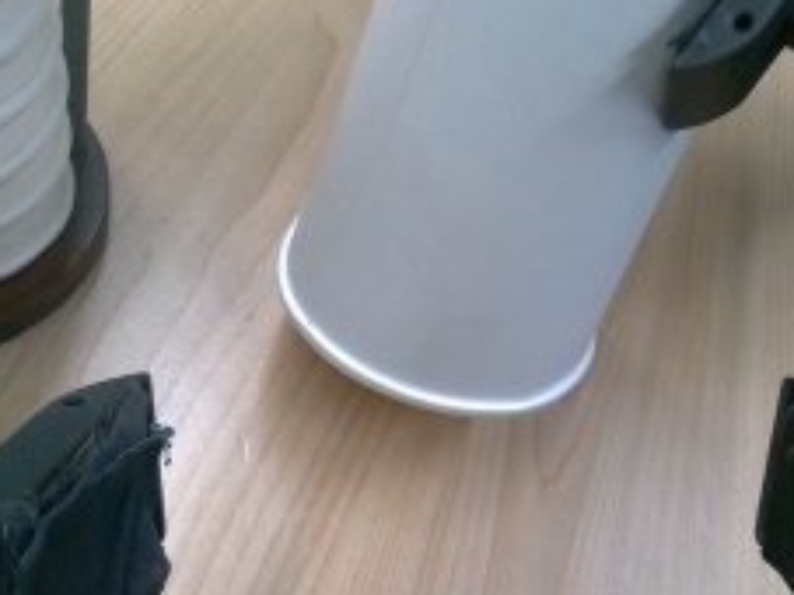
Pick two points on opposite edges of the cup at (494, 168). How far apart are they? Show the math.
Physical size ≈ 6.9 cm
Edges: (341, 109), (644, 227)
Size in pixels = √((644 - 341)² + (227 - 109)²) = 325 px
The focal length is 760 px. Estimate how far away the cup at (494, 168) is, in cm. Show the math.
Depth = focal length × physical size / size in pixels = 760 × 6.9 / 325 = 16.1 cm
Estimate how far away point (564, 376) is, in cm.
18.8
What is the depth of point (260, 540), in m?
0.184
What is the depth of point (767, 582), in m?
0.219
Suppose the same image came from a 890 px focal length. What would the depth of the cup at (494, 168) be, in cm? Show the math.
Depth = focal length × physical size / size in pixels = 890 × 6.9 / 325 = 18.9 cm
